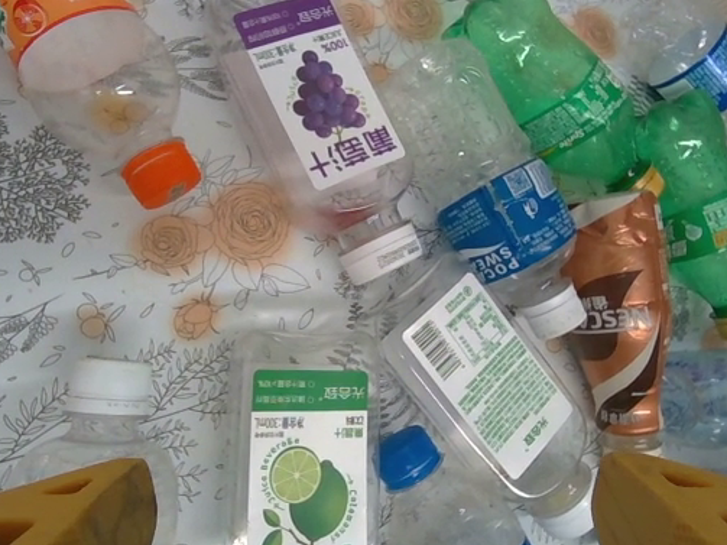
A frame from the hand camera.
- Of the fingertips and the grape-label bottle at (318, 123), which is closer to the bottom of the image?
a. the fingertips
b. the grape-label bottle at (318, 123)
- a
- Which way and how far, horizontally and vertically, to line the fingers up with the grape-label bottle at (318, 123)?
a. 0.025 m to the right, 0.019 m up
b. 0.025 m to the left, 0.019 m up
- b
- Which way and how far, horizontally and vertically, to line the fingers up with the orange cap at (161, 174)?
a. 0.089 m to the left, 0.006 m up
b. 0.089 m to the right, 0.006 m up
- a
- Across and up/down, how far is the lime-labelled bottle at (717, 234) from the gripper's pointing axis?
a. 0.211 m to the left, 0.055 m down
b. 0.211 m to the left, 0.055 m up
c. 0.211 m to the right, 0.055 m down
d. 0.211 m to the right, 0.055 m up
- c
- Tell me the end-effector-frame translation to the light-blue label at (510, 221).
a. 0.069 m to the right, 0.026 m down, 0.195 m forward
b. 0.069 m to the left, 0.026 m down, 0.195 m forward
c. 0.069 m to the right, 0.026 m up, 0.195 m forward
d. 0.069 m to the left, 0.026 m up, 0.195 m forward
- a
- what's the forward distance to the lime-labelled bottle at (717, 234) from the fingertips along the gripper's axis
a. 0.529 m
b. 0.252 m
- b
